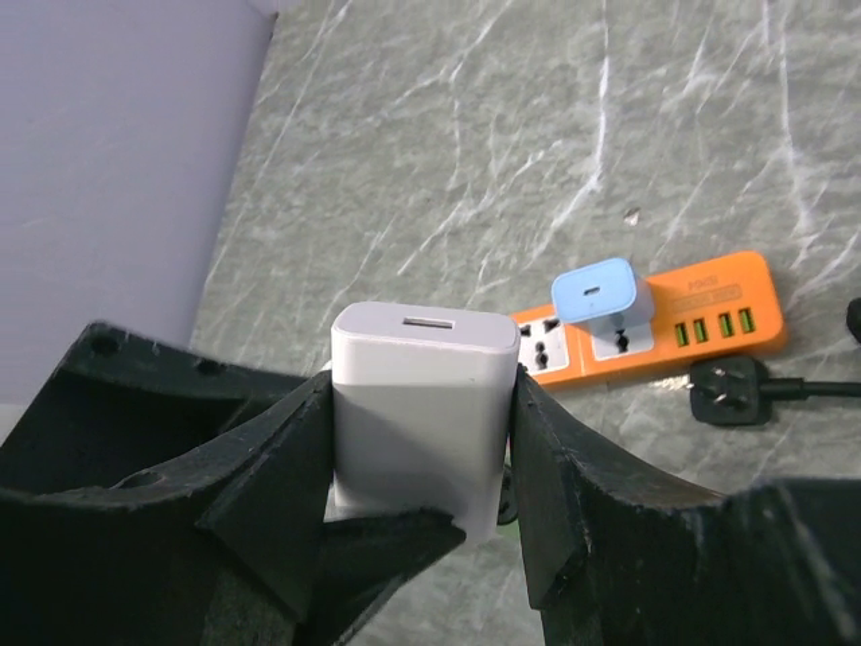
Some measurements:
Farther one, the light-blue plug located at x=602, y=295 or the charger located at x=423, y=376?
The light-blue plug
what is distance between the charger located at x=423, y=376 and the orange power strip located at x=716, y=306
210 mm
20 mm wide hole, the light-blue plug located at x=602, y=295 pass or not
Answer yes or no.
No
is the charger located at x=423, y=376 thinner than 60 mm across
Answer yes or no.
Yes
